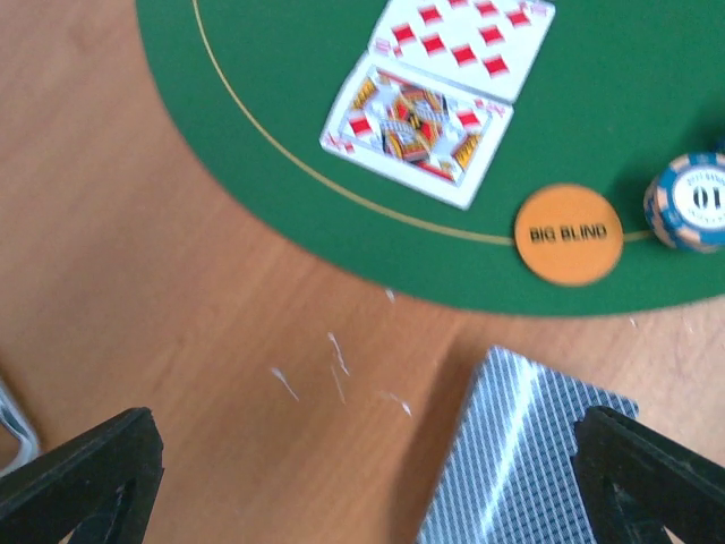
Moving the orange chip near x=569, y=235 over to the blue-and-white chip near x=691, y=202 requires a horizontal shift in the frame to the right.
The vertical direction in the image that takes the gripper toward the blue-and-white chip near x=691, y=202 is up.
